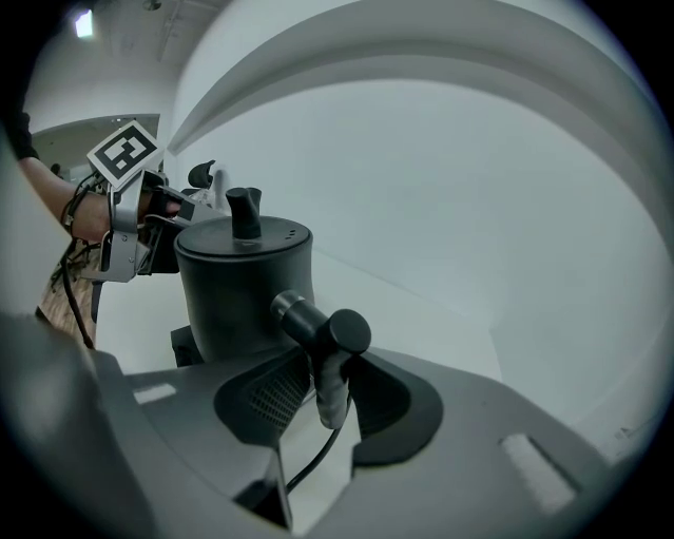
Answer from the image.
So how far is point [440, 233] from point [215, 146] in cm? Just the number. 137.2
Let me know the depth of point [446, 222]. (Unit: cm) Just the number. 32.0
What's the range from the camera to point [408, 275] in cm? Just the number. 40.7
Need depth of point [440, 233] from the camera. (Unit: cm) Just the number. 33.6
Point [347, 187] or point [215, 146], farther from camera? point [215, 146]
